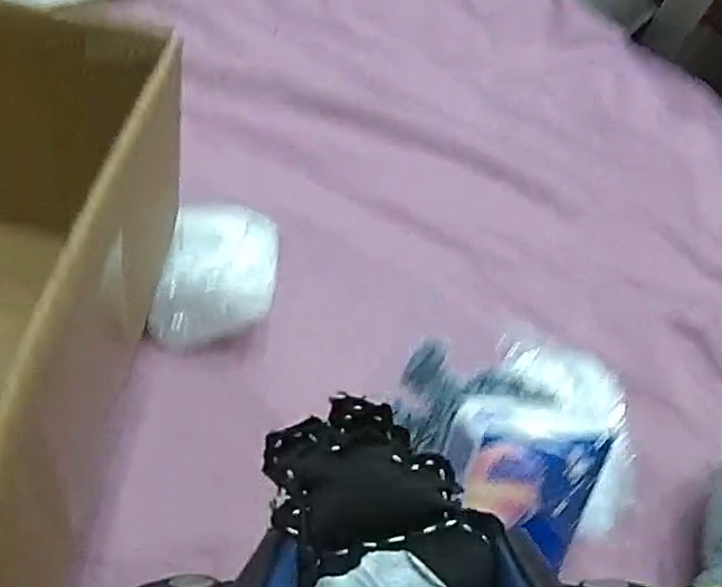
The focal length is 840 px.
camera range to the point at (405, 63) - 44.5 cm
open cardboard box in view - YES
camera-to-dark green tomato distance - Dark green tomato not visible
